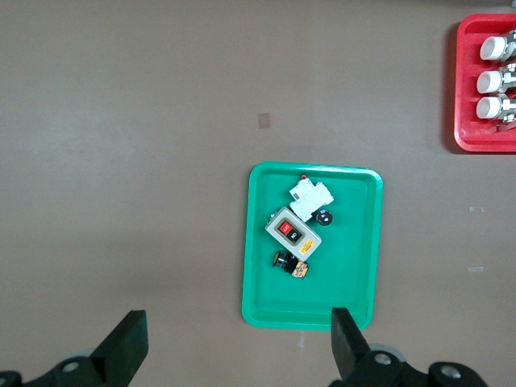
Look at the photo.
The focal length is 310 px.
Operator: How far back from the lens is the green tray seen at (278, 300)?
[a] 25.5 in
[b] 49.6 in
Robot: [a] 25.5 in
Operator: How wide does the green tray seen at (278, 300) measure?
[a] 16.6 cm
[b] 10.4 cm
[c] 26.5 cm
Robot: [c] 26.5 cm
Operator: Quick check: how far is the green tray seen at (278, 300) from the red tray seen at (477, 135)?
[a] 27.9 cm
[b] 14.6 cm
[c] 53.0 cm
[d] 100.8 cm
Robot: [c] 53.0 cm
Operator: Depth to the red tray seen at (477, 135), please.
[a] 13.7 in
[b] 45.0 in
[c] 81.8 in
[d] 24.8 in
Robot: [d] 24.8 in
